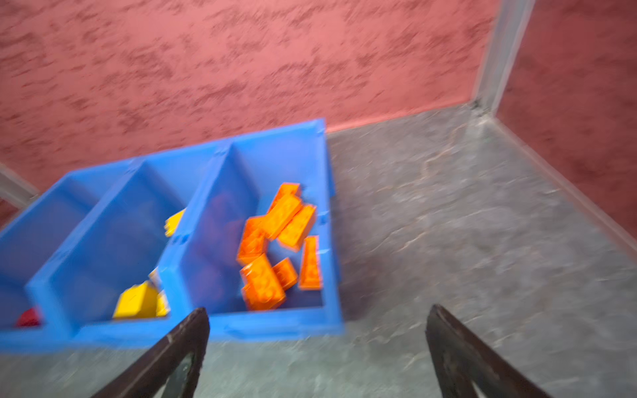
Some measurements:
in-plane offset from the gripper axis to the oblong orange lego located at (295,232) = 24 mm left, 99 mm down
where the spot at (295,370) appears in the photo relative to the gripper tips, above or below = below
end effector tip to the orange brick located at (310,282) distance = 183 mm
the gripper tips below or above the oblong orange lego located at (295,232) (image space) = below
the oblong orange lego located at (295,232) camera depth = 311 mm
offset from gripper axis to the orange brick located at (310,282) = 2 mm left, 124 mm down
